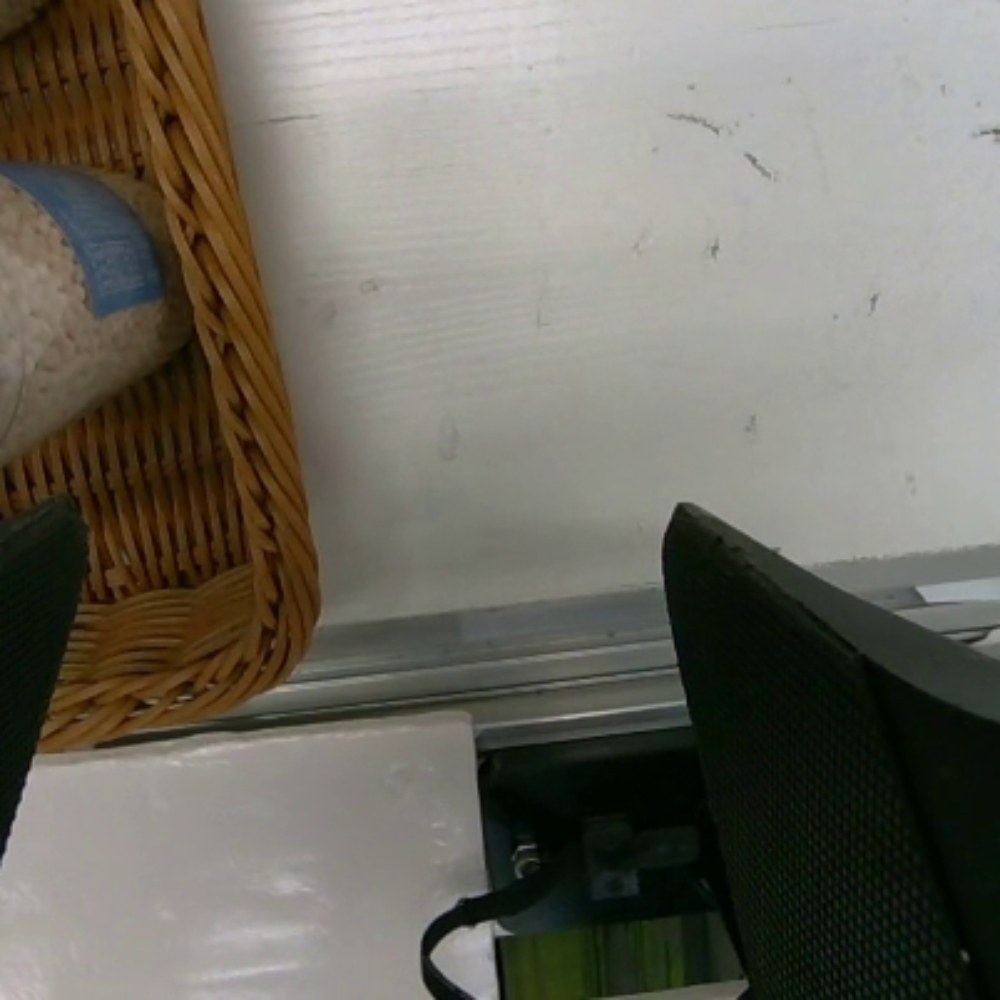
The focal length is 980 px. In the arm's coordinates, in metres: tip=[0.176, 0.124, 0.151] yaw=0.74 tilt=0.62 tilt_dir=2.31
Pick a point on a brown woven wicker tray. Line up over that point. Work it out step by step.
Brown woven wicker tray: at (182, 476)
Where the gripper would land: (393, 346)
Gap right in the image ≈ -0.063 m
Gap up in the image ≈ -0.038 m
Image right, in the arm's axes = (cos(yaw), sin(yaw)) = (cos(0.74), sin(0.74)) = (0.738, 0.674)
Image up, in the arm's axes = (-sin(yaw), cos(yaw)) = (-0.674, 0.738)
Move = gap right · image right + gap up · image up = -0.063 · (0.738, 0.674) + (-0.038) · (-0.674, 0.738) = (-0.021, -0.071) m
Target = tip + move = (0.176, 0.124) + (-0.021, -0.071) = (0.155, 0.053) m
Length of the move = √((-0.021)² + (-0.071)²) = 0.074 m
Lined up to begin with (within 0.02 m)? 0.074 ≥ 0.02, so no
